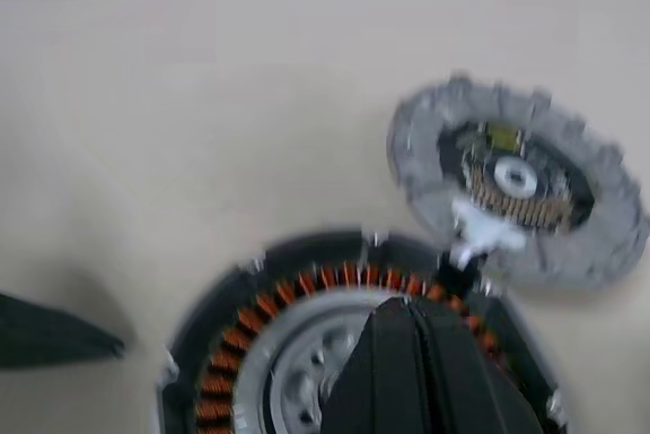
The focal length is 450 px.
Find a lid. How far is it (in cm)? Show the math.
Location: (498, 152)
Opposite edges: (397, 112), (642, 252)
Apparent span = √((642 − 397)² + (252 − 112)²) = 282 px
Physical span ≈ 8.9 cm
Depth = focal length × physical span / apparent span = 450 × 8.9 / 282 = 14.2 cm
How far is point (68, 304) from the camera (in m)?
0.13
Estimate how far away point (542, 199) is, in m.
0.15
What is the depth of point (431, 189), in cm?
13.2
